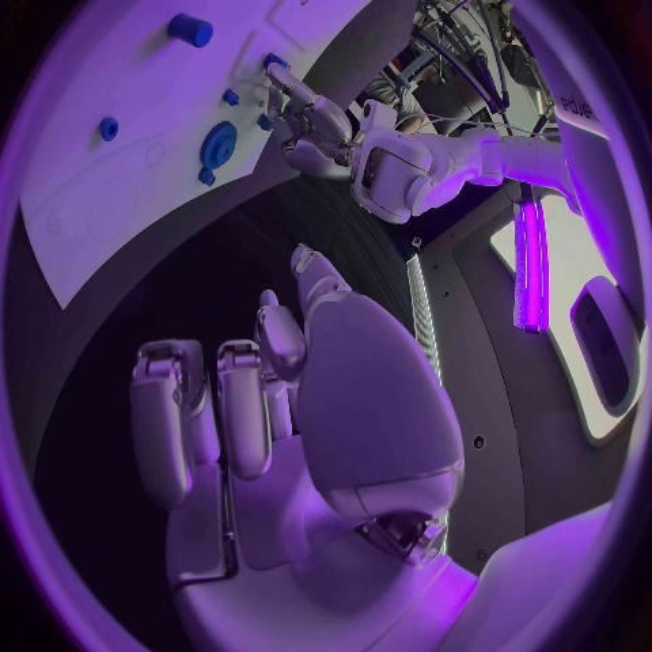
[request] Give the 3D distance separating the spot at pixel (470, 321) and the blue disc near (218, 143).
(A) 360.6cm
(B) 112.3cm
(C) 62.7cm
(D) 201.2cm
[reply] D
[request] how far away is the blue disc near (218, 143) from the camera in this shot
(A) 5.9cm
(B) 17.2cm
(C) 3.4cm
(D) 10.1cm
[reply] B
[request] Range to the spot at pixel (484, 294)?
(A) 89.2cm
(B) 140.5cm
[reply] B
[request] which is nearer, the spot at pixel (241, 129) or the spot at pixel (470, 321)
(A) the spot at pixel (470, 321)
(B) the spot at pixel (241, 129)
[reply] B
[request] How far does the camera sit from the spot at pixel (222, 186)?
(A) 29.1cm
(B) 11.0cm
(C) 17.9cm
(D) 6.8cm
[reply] A
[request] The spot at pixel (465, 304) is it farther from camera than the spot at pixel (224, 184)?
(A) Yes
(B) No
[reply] A
